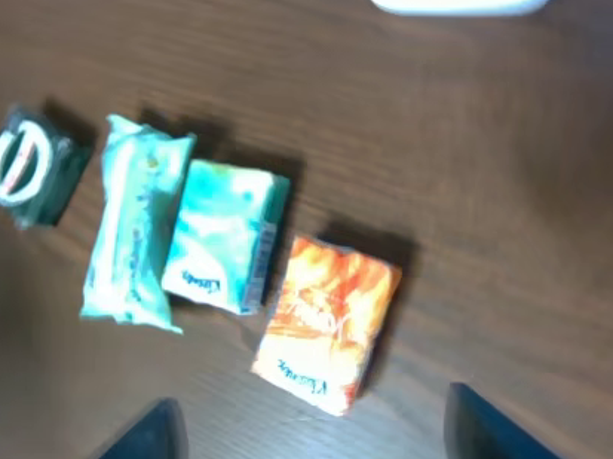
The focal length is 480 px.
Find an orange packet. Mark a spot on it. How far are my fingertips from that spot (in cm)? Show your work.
Where the fingertips would meet: at (301, 434), depth ~ 9.5 cm
Orange packet: at (339, 288), depth ~ 22.1 cm
Forward = object depth - fingertip depth = 22.1 - 9.5 = 12.6 cm
Right of the fingertips ~ 1.7 cm
Down from the fingertips ~ -2.1 cm
Straight-line distance = sqrt(forward**2 + right**2 + down**2) = sqrt(12.6**2 + 1.7**2 + (-2.1)**2) = 12.9 cm
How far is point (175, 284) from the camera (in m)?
0.26
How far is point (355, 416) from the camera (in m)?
0.24
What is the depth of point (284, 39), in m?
0.28
